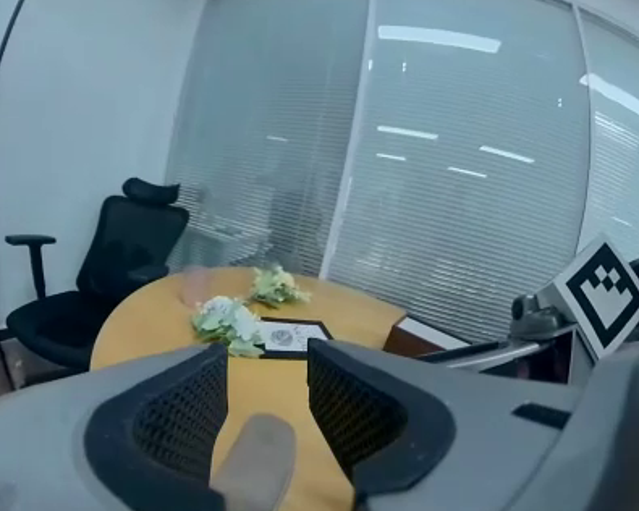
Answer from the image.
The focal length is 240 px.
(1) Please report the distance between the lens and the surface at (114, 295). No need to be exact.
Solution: About 90cm.
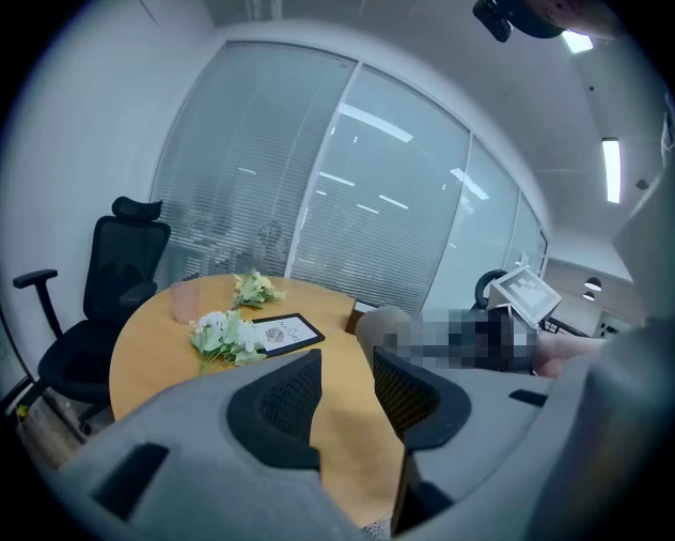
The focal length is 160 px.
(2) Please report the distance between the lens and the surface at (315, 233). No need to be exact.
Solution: About 94cm.
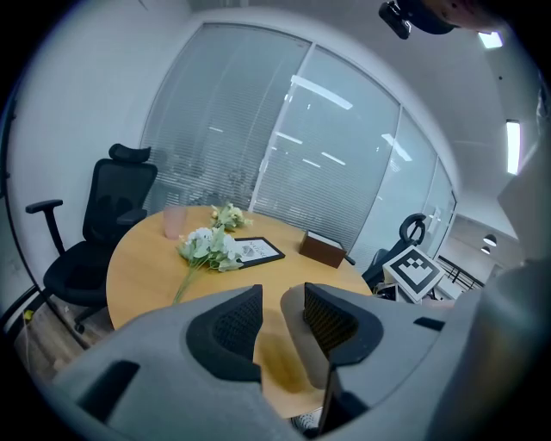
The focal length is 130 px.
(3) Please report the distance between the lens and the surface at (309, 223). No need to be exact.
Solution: About 108cm.
